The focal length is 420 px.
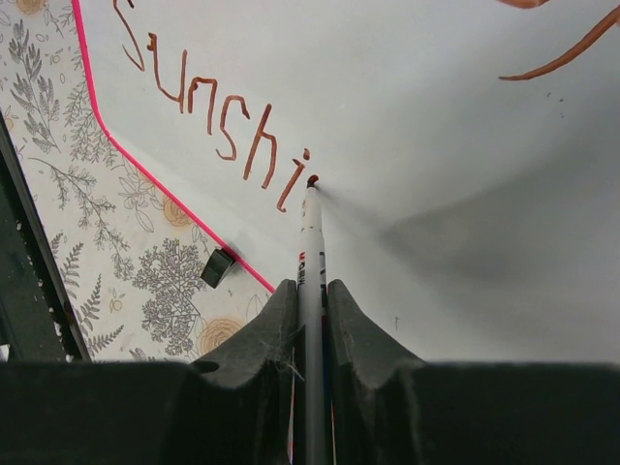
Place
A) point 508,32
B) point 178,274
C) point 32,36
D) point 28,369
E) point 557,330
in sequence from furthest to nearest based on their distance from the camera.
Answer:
point 32,36, point 178,274, point 557,330, point 508,32, point 28,369

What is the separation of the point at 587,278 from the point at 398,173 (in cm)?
7.0

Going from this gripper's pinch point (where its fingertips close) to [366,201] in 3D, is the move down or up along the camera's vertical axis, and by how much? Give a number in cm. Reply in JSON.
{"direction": "up", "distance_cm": 3.3}

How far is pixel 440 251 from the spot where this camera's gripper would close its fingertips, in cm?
5.3

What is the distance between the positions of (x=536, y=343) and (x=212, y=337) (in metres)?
0.22

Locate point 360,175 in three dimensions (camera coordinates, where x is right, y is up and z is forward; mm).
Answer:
(20, 22, 166)

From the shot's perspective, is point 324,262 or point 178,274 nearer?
point 324,262

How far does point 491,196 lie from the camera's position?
5.28 inches

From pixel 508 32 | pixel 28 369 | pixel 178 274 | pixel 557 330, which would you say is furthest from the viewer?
pixel 178 274

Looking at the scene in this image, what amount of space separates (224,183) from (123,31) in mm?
89

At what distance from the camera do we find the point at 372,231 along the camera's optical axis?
0.18m

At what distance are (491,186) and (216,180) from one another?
0.501 ft

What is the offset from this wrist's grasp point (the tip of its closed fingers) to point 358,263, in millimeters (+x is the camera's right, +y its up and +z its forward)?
(22, 5, 50)

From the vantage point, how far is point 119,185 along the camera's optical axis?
1.051 feet

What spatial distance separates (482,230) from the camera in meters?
0.14

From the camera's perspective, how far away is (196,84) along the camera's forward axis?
7.83 inches

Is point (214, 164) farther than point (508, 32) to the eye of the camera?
Yes

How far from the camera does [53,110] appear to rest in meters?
0.33

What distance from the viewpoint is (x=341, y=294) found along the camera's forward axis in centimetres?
12.6

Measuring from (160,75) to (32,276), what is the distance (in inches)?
8.72

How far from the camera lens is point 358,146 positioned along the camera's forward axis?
15.8 cm

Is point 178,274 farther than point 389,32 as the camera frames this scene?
Yes

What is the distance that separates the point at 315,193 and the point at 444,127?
6.5 cm

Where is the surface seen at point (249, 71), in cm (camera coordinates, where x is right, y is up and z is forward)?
(-2.5, 6.6, 17.2)

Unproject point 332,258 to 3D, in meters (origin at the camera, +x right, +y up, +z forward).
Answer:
(0.011, -0.013, 0.209)

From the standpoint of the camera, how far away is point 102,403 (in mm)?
32

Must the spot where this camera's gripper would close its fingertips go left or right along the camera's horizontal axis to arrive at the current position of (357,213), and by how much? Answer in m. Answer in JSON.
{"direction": "right", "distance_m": 0.019}
